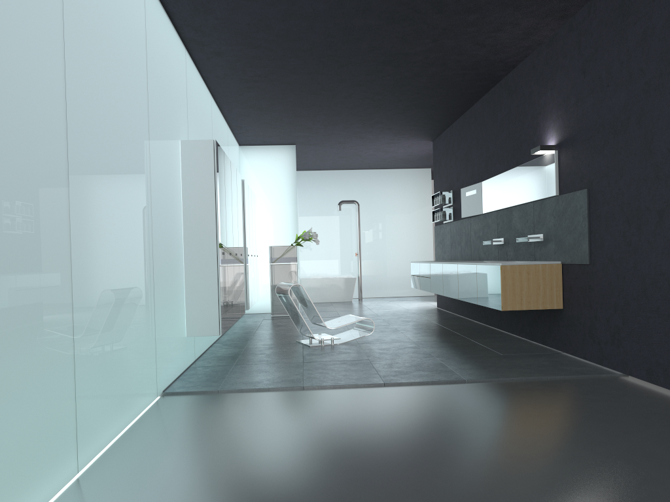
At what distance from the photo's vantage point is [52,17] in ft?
10.4

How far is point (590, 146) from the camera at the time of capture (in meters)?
6.08

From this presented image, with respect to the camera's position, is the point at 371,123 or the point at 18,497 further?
the point at 371,123

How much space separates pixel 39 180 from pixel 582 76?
5.51 m

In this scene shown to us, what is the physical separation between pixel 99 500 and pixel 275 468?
952 mm

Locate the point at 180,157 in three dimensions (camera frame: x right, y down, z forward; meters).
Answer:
(-1.73, -1.20, 6.51)

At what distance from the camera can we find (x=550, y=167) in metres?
6.97

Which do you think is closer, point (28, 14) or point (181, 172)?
point (28, 14)

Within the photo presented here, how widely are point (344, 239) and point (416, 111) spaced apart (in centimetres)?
699

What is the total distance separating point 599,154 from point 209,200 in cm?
418

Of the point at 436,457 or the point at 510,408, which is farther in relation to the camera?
the point at 510,408

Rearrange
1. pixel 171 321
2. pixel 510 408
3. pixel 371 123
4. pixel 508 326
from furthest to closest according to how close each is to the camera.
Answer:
pixel 371 123, pixel 508 326, pixel 171 321, pixel 510 408

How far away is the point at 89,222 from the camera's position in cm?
365

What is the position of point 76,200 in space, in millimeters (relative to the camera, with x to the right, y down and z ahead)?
(-1534, -372, 3438)

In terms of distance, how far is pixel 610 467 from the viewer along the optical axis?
10.7 ft

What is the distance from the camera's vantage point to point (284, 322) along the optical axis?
11.1 meters

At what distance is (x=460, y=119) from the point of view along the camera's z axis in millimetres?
10877

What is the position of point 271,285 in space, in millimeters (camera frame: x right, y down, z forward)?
(-1346, 472, 12237)

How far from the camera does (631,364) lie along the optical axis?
544 centimetres

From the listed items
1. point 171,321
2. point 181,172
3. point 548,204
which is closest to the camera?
point 171,321

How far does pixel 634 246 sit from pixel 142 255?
4386 millimetres

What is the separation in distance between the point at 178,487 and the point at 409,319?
817 cm

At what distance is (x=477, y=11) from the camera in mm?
6184
